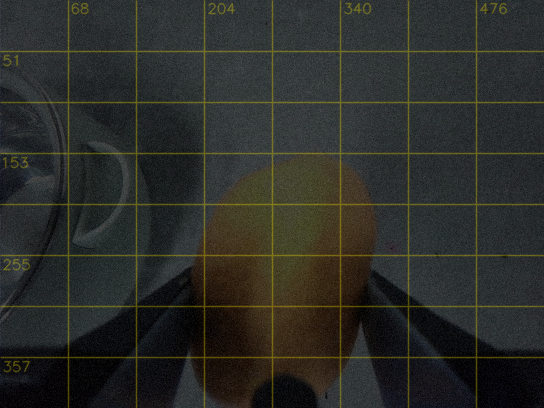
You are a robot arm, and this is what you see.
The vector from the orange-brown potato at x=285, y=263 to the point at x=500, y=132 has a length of 12.9 inches.
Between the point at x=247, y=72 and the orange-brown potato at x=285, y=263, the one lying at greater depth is the point at x=247, y=72.
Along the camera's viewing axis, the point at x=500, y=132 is 13.6 inches out.
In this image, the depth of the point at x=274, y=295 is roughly 3.7 inches.
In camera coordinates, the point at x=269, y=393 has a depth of 2.7 inches.
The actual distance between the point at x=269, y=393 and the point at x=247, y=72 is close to 14.8 inches.
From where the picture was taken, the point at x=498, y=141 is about 13.5 inches away.
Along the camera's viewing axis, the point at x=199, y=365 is 4.4 inches out.
